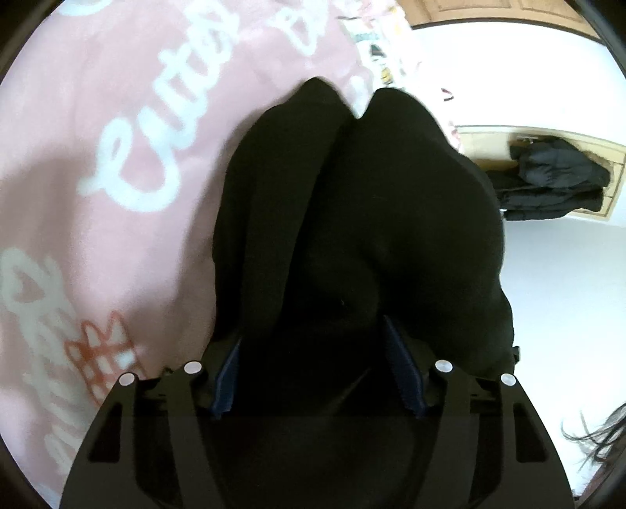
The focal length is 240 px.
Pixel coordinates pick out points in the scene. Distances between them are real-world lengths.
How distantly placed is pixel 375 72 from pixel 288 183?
0.890 feet

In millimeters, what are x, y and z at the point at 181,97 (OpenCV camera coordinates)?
(-71, -86, 90)

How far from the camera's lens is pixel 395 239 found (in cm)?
10.6

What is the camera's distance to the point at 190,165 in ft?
0.340

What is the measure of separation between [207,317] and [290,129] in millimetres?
112

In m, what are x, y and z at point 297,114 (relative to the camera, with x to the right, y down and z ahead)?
(-0.010, -0.081, 0.116)

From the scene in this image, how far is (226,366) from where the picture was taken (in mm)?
76

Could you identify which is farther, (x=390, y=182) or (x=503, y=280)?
(x=503, y=280)

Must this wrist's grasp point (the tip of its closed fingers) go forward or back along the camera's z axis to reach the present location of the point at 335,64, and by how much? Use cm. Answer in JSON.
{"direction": "forward", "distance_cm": 4.9}

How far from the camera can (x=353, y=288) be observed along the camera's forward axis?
10.8cm

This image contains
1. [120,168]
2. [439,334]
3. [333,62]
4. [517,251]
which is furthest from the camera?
[517,251]

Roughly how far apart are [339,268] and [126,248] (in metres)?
0.100

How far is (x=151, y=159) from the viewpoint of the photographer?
8.7 centimetres

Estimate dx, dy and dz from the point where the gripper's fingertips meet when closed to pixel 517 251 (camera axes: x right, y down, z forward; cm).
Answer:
(184.2, -11.3, 148.8)

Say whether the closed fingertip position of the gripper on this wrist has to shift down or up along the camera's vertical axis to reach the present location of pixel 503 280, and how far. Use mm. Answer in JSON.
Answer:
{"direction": "down", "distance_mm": 147}

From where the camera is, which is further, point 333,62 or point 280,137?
point 333,62

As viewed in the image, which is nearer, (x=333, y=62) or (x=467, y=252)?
(x=467, y=252)

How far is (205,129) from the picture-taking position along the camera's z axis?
0.345ft

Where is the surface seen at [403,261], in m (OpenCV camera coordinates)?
(0.041, 0.001, 0.107)

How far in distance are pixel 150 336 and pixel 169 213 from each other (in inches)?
2.51

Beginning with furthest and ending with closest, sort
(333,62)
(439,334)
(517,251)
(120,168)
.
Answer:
(517,251)
(333,62)
(439,334)
(120,168)

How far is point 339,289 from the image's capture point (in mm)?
107

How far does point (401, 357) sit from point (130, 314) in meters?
0.125

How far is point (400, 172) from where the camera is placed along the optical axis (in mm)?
107

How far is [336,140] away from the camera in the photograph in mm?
116

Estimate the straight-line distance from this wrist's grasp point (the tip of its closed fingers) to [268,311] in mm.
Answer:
37
